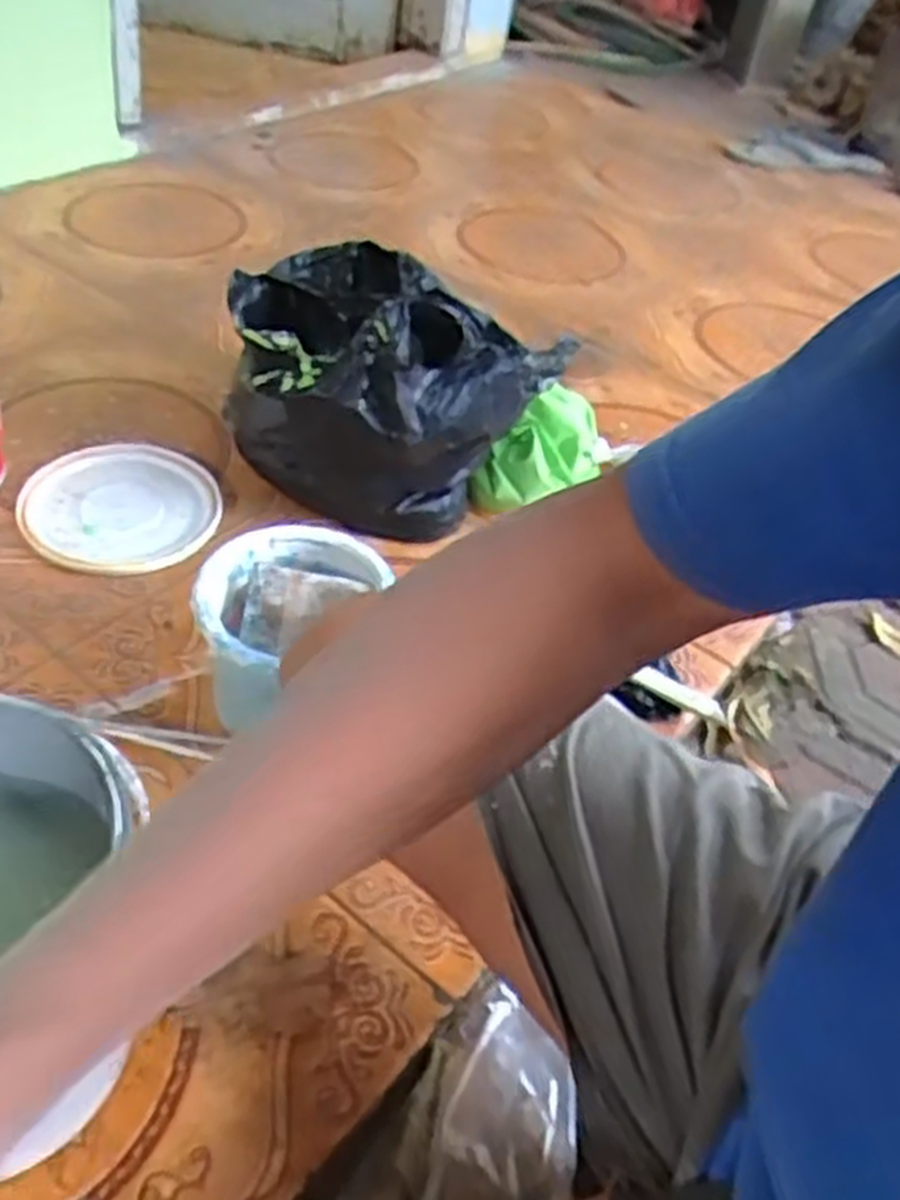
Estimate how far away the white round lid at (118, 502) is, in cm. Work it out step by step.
Endpoints: (14, 509), (223, 509)
Physical span: about 19.5 cm
Span in the image = 223 - 14 = 209 px
Focal length: about 1030 px
Distance from the camera = focal length * physical span / span in the image = 1030 * 19.5 / 209 = 96.1 cm
